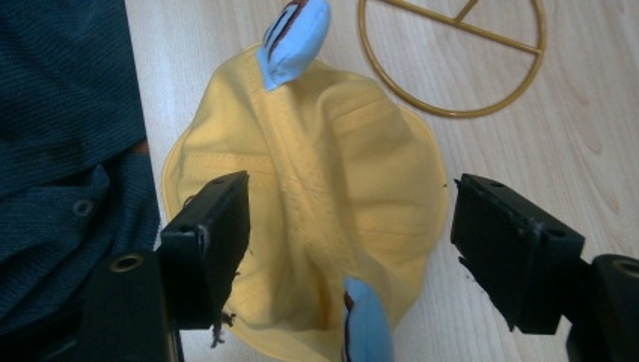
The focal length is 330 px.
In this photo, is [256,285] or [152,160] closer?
[256,285]

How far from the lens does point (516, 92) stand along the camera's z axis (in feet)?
0.87

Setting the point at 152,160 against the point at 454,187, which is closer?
the point at 152,160

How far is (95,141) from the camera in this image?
0.27 m

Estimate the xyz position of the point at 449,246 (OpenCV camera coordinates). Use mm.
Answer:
(100, 51, 250)

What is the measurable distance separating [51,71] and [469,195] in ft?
1.05

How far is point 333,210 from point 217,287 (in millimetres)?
41

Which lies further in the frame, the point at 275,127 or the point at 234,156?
the point at 234,156

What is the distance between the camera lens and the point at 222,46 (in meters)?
0.25

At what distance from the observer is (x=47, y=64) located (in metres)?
0.26

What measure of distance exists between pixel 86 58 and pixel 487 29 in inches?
13.01

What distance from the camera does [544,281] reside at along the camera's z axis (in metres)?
0.07

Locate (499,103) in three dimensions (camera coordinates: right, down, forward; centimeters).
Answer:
(14.6, -6.2, 26.3)

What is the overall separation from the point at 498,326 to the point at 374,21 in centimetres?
25.7

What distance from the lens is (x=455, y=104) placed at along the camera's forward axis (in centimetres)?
26.3

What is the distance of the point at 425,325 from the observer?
24.2 cm

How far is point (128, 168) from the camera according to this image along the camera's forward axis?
276 millimetres
